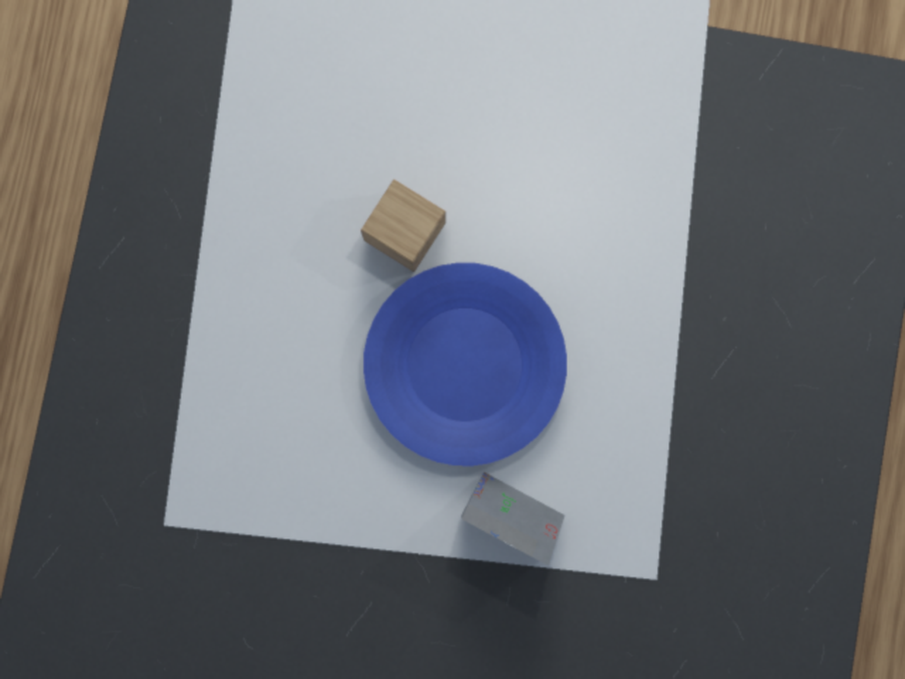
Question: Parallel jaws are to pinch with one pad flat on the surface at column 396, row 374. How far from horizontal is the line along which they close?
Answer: 66°

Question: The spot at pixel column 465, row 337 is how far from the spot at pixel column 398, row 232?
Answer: 10.1 cm

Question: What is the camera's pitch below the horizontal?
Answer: 84°

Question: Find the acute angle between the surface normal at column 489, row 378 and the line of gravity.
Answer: 0°

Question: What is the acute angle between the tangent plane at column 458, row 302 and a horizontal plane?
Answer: 26°

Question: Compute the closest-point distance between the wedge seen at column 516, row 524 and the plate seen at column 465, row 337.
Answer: 1.2 cm

